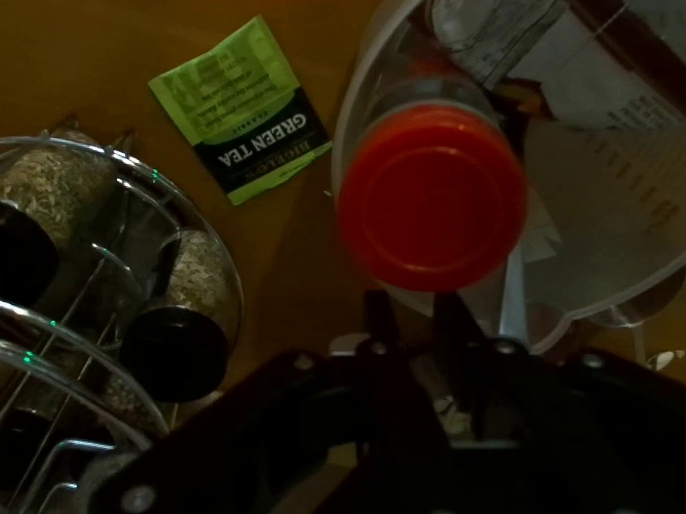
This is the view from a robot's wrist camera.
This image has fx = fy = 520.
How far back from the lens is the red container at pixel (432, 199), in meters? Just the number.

0.144

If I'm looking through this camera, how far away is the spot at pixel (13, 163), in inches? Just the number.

8.5

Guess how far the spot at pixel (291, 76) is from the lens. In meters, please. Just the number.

0.262

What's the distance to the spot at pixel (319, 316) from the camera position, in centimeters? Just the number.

34.5

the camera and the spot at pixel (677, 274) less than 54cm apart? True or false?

True.

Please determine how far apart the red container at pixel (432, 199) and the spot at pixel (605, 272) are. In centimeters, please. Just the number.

10.7

